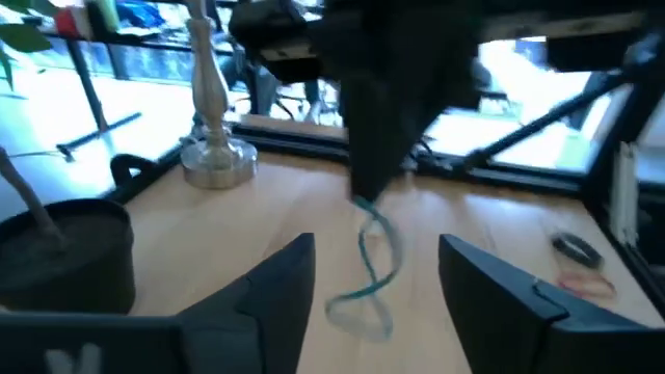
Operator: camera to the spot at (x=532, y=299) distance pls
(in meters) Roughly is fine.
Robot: 0.06m or so.
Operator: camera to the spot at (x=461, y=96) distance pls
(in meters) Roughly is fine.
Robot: 0.15m or so.
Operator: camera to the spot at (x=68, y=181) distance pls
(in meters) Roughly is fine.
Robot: 2.05m or so.
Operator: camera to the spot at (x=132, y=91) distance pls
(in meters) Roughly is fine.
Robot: 3.44m or so.
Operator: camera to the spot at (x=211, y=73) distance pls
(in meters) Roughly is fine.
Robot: 0.50m or so.
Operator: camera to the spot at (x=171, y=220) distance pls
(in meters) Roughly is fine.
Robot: 0.48m or so.
